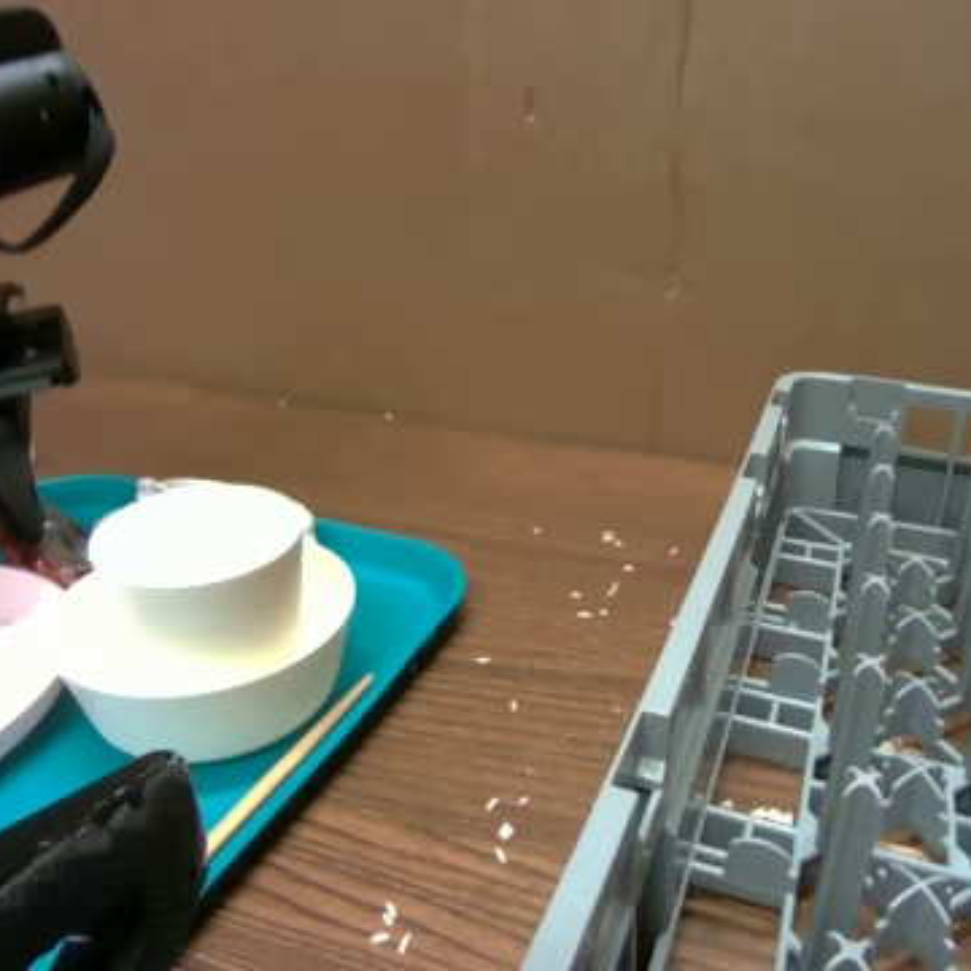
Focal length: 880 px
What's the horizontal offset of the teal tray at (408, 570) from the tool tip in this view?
left: 4.5 in
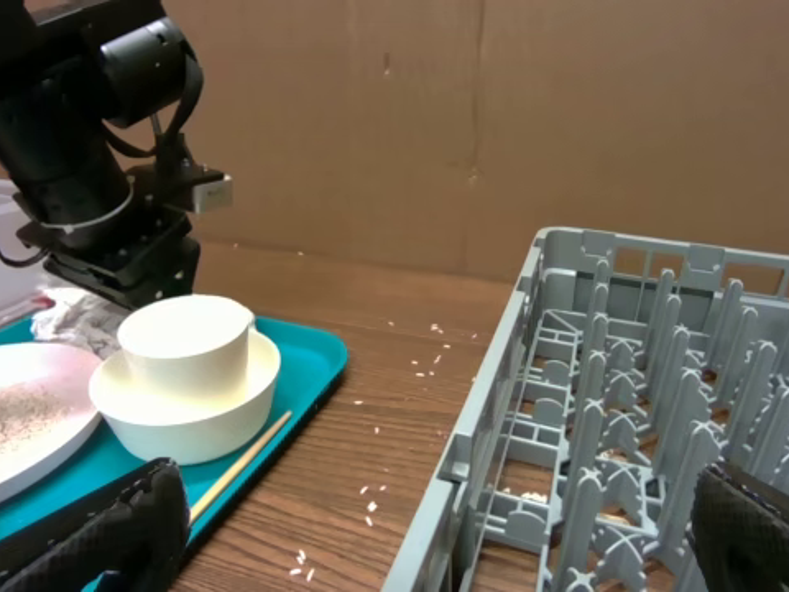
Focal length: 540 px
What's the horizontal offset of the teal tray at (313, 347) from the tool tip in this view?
left: 4.5 in
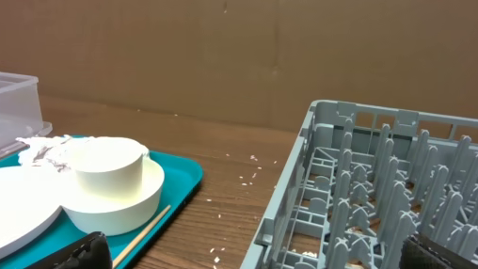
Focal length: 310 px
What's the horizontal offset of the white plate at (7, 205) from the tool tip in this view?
left: 12.2 in
